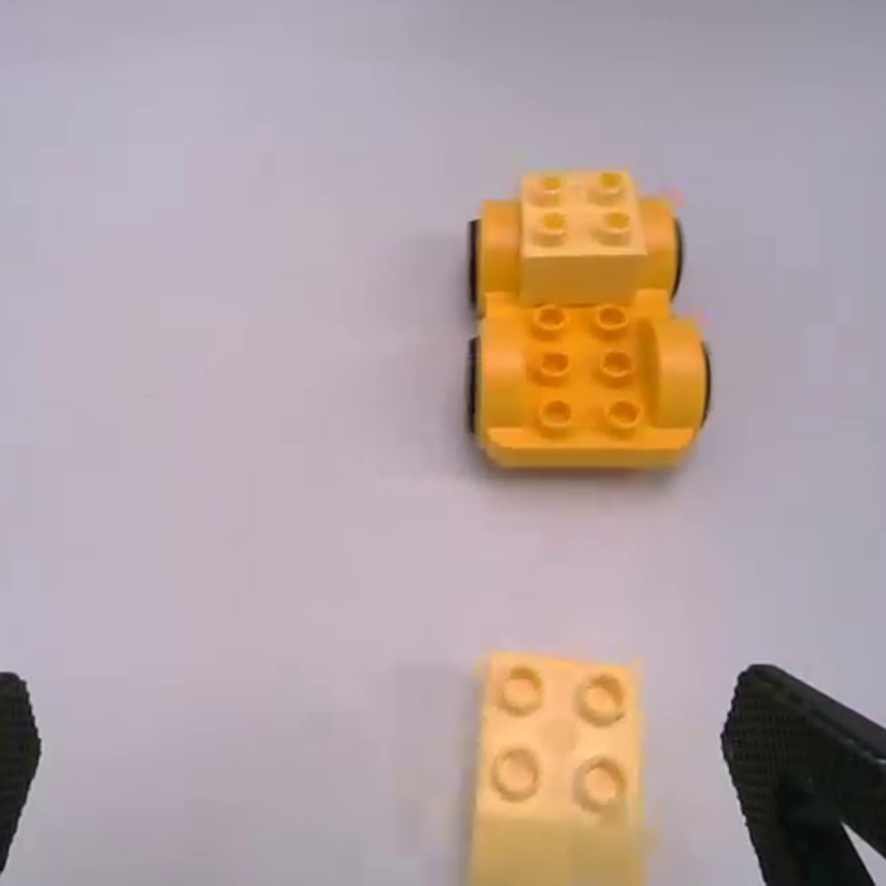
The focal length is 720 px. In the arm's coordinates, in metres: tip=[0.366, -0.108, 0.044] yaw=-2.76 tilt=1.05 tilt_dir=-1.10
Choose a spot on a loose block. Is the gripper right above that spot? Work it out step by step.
Loose block: pixel (558, 765)
Going straight down, the gripper lands at: (443, 798)
Offset right in the image ≈ 0.025 m
Offset up in the image ≈ 0.002 m
Image right, in the arm's axes = (cos(yaw), sin(yaw)) = (cos(-2.76), sin(-2.76)) = (-0.928, -0.372)
Image up, in the arm's axes = (-sin(yaw), cos(yaw)) = (0.372, -0.928)
Move = offset right × image right + offset up × image up = 0.025 × (-0.928, -0.372) + 0.002 × (0.372, -0.928) = (-0.022, -0.011) m
Target = tip + move = (0.366, -0.108) + (-0.022, -0.011) = (0.344, -0.119) m
Distance to move = √((-0.022)² + (-0.011)²) = 0.025 m
Lined up (within 0.02 m)? 0.025 ≥ 0.02, so no
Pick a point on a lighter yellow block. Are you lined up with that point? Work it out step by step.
Lighter yellow block: pixel (580, 242)
Going straight down, the gripper lands at: (443, 798)
Offset right in the image ≈ 0.047 m
Offset up in the image ≈ 0.126 m
Image right, in the arm's axes = (cos(yaw), sin(yaw)) = (cos(-2.76), sin(-2.76)) = (-0.928, -0.372)
Image up, in the arm's axes = (-sin(yaw), cos(yaw)) = (0.372, -0.928)
Move = offset right × image right + offset up × image up = 0.047 × (-0.928, -0.372) + 0.126 × (0.372, -0.928) = (0.003, -0.134) m
Target = tip + move = (0.366, -0.108) + (0.003, -0.134) = (0.369, -0.242) m
Distance to move = √(0.003² + (-0.134)²) = 0.134 m
Lined up (within 0.02 m)? 0.134 ≥ 0.02, so no
